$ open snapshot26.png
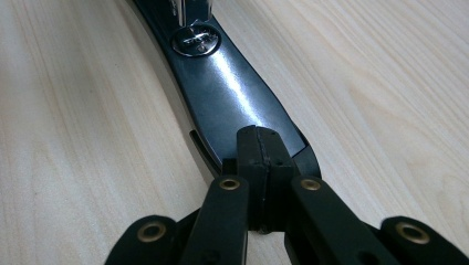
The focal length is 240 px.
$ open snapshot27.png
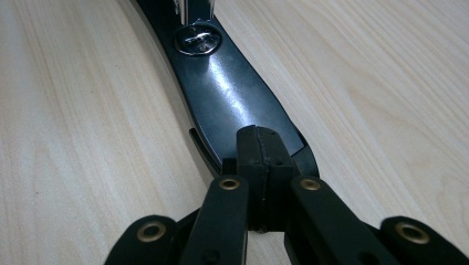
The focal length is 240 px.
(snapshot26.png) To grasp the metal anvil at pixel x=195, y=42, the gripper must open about 3 cm.
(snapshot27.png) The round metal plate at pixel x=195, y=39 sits 14 cm from the camera.
